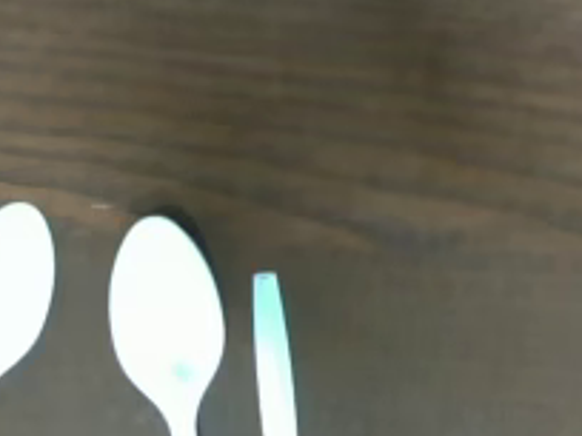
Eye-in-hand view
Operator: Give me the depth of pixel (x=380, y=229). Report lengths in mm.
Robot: Roughly 332 millimeters.
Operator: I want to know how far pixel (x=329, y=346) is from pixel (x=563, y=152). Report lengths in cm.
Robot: Approximately 11.1 centimeters.
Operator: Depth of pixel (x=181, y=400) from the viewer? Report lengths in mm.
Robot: The depth is 314 millimeters.
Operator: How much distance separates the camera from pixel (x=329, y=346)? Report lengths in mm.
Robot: It's 321 millimeters away.
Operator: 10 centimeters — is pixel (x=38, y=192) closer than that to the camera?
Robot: No
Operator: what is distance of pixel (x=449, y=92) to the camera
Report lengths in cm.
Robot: Somewhere near 34.5 centimeters.
